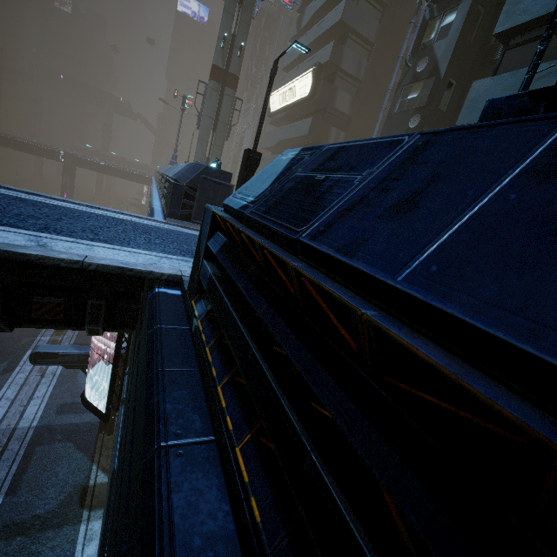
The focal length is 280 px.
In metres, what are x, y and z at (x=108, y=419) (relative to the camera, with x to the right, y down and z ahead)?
(-6.03, 4.98, 9.87)

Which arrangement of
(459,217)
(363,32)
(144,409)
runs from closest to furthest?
(459,217)
(144,409)
(363,32)

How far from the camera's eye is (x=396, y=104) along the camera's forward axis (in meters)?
15.4

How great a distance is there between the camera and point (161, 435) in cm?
178

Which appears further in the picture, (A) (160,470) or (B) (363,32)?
(B) (363,32)

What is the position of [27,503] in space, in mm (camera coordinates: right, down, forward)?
(-9790, 8772, 10859)

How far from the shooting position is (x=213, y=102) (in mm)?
22188

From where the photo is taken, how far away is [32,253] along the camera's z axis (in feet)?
11.2

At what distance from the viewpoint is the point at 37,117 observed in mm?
76188

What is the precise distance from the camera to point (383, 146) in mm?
1683

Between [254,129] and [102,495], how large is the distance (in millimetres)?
50816

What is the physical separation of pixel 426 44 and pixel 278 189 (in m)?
18.2

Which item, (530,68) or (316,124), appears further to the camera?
(316,124)

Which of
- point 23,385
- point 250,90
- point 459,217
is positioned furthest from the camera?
point 250,90

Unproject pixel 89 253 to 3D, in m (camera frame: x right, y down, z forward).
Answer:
(-2.77, -0.36, 4.08)

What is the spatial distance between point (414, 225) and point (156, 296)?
11.3 feet

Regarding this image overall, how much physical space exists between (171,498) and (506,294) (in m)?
1.75

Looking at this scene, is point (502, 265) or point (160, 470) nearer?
point (502, 265)

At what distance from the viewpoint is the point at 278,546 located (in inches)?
43.6

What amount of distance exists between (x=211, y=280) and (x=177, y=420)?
47.8 inches

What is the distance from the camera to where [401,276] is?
89 cm

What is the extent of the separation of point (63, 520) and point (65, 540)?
30.2 inches

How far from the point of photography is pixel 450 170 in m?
1.14
